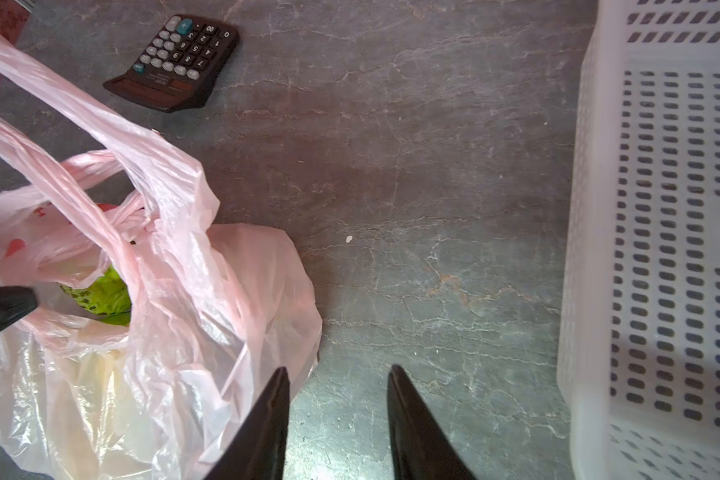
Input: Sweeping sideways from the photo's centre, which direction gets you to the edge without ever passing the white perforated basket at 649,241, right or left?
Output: left
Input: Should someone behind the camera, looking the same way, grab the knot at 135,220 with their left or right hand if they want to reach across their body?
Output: right
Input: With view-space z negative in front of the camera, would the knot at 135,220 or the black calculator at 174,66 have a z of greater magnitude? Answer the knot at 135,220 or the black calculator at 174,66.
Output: the black calculator
